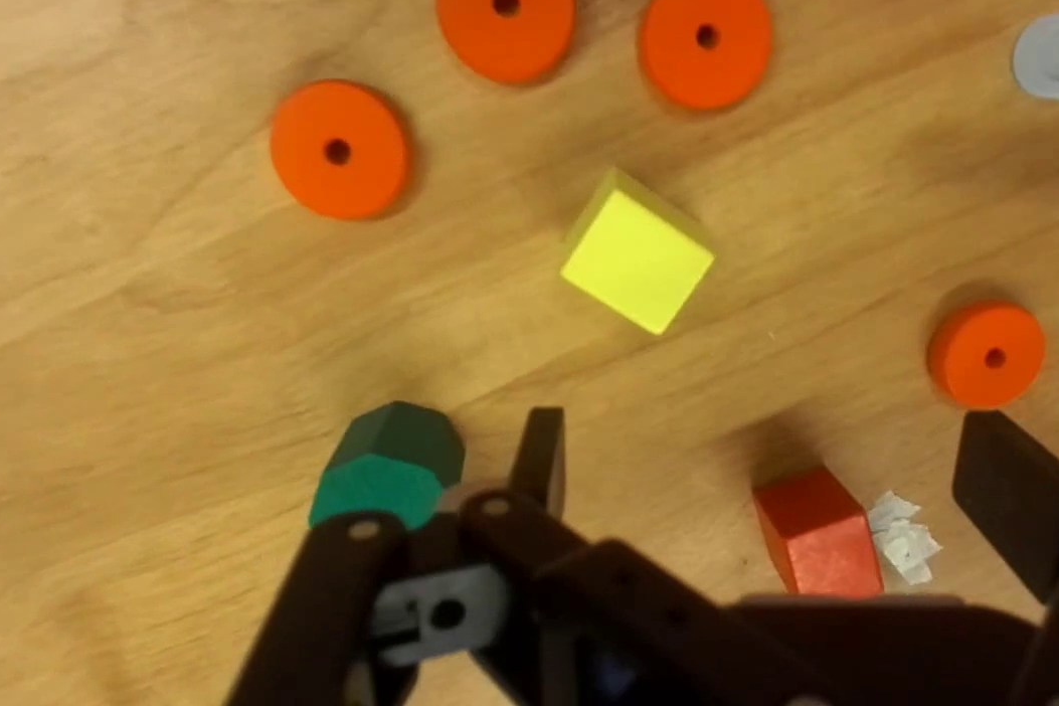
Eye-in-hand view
Measuring in pixels up from the bottom edge of the photo, is the yellow block located at (638, 255) at a greater height than the green block located at (388, 464)? yes
In the camera image, which way does the gripper travel when it goes straight from the green block located at (388, 464) over to the orange disc: left or right? right
Suppose a light puff of air blows the green block located at (388, 464) slightly toward the camera's left. Do the green block located at (388, 464) and the orange disc end up further apart or closer together? further apart
